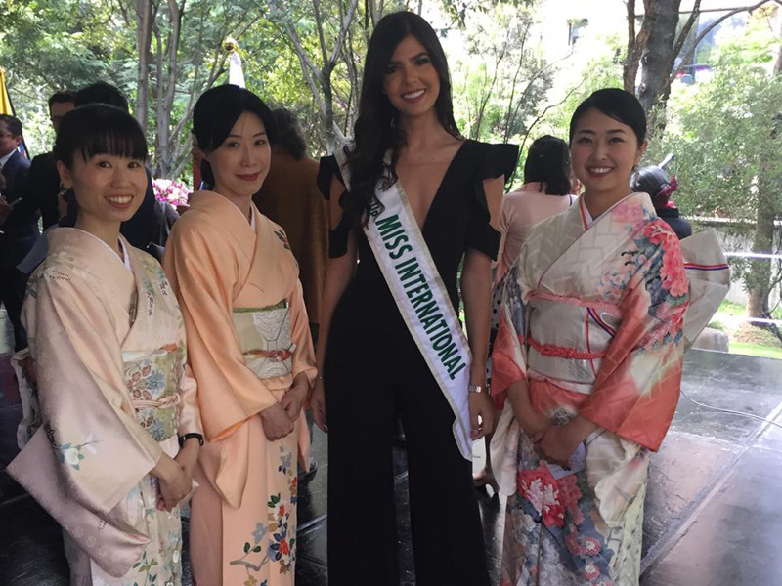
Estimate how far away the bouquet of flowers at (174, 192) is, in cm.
403.1
